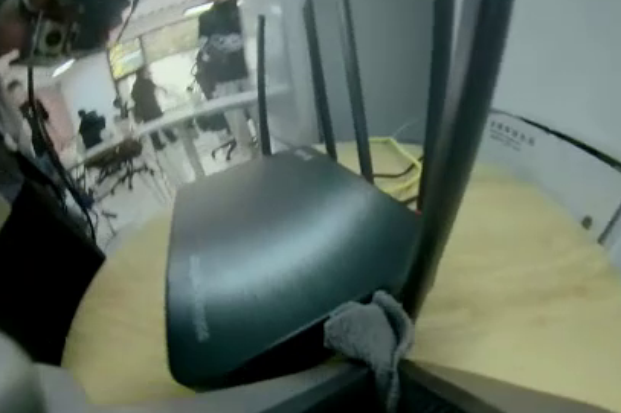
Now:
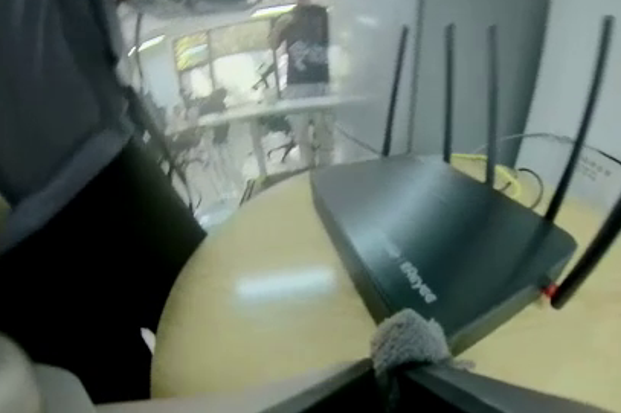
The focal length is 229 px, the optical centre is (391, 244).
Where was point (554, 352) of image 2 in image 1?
hidden
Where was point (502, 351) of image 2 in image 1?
hidden
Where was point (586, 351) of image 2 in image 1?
hidden
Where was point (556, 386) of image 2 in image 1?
out of view
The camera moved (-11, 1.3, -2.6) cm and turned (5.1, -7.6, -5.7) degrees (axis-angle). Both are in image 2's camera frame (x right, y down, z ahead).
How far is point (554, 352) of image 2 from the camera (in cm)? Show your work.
Same point in image 1: hidden, so can't triangulate
Depth ~ 14.2 cm
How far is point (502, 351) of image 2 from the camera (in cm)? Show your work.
Same point in image 1: hidden, so can't triangulate
Depth ~ 14.6 cm
